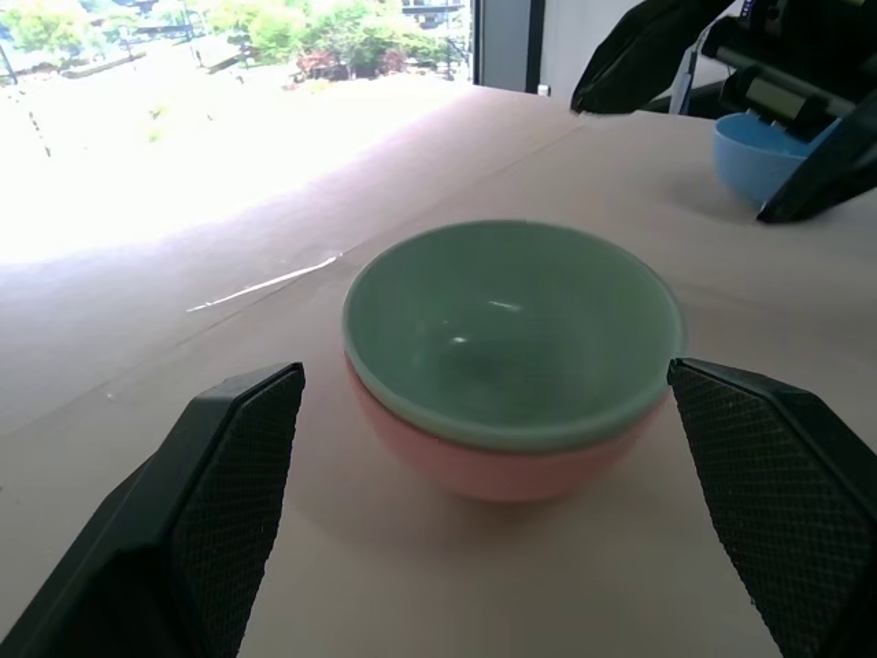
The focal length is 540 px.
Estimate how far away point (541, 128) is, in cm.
65.1
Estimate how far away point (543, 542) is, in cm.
20.5
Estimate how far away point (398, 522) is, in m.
0.22
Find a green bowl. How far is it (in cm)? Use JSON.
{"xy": [476, 376], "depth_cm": 25.9}
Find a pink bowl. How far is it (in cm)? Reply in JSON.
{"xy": [473, 473], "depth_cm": 17.5}
